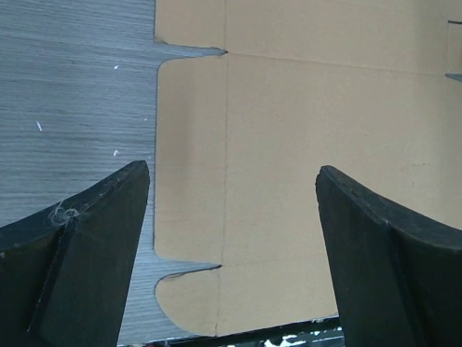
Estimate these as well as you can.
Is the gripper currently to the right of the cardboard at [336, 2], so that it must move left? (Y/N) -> N
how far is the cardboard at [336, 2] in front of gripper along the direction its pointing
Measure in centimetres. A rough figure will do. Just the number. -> 23
